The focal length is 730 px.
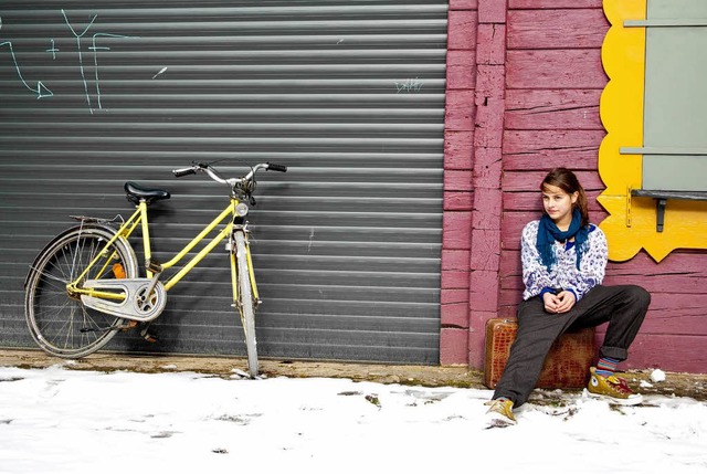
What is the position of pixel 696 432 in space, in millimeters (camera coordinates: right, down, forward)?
(1729, 986, 3670)

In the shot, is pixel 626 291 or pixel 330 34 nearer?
pixel 626 291

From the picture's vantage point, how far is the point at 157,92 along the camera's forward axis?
17.1 ft

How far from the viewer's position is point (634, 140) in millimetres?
4785

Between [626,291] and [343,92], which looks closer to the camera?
[626,291]

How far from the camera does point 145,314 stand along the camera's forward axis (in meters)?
4.80

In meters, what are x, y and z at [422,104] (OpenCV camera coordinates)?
(0.47, -0.91, 5.00)

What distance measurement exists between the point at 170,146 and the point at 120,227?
671 mm

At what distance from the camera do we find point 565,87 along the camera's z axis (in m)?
4.87

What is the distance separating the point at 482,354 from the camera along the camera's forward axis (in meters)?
4.86

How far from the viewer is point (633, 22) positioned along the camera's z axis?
4750 mm

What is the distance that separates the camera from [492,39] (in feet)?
15.7

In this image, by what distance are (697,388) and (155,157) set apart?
3924 mm

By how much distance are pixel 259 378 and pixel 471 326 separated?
4.71 feet

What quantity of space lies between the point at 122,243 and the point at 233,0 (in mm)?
1870

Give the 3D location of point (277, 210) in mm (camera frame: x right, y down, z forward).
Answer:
(-532, -186, 5121)

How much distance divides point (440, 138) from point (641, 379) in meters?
2.05

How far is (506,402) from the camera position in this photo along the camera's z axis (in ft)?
12.6

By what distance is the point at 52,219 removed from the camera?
5.31 m

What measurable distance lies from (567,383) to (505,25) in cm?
233
